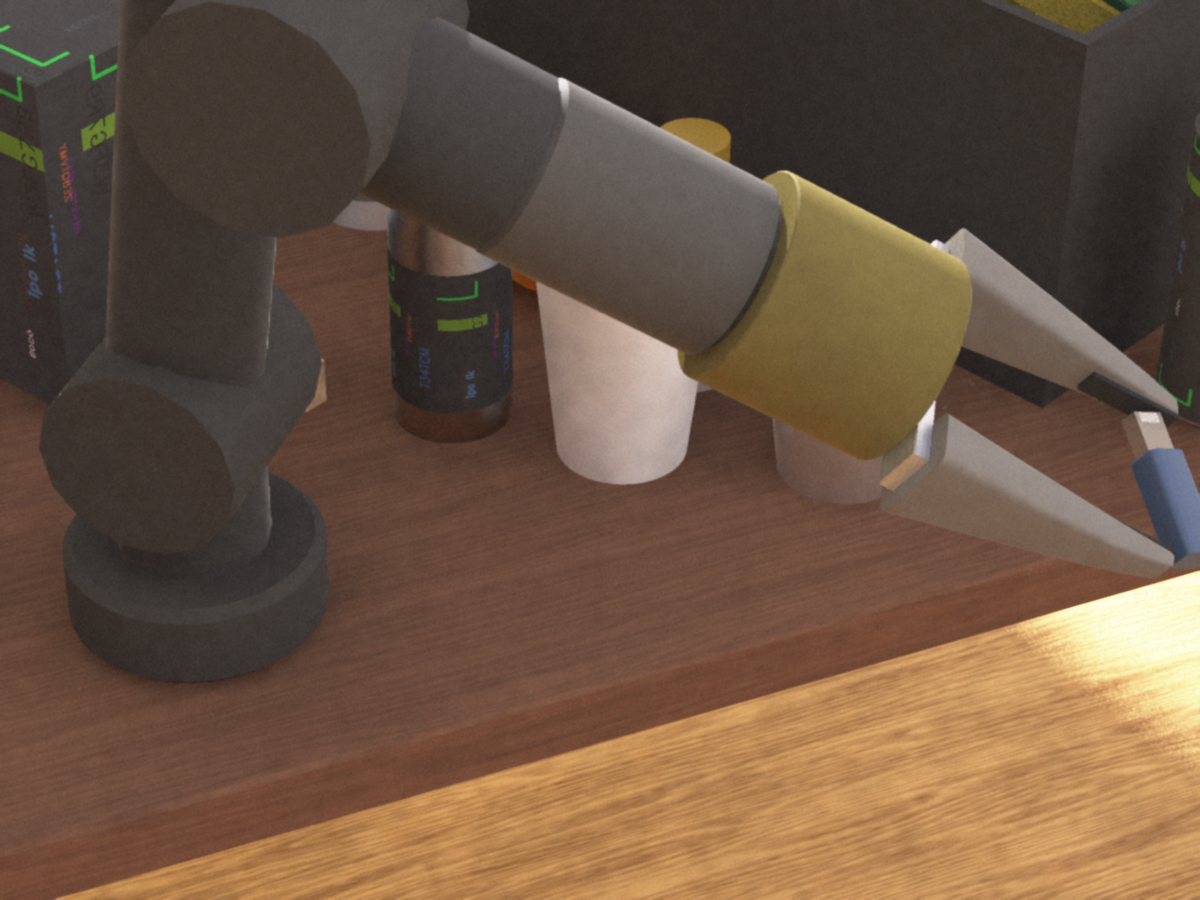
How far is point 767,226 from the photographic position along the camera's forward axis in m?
0.886

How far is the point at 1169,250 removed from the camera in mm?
1266

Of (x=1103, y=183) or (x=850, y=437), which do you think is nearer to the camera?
(x=850, y=437)

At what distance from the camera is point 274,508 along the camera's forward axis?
3.677ft

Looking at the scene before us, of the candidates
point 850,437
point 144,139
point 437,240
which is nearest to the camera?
point 144,139

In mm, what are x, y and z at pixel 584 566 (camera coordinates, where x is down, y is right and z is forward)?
(45, -6, 1151)

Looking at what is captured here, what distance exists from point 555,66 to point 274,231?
52.7cm

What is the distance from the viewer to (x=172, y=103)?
0.837 m

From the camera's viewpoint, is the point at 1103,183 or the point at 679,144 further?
the point at 1103,183

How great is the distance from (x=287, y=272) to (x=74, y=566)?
0.258 meters

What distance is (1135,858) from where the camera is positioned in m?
1.955

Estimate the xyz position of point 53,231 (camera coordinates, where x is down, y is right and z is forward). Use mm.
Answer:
(-86, -214, 1173)

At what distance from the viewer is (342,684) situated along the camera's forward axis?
109.4cm

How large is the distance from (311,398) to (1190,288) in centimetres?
35.7

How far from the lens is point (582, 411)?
1.174 m

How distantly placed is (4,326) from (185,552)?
0.195 m

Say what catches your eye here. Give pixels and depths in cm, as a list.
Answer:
- plug [1165, 487]: 95.5 cm

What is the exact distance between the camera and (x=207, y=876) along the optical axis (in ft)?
6.331
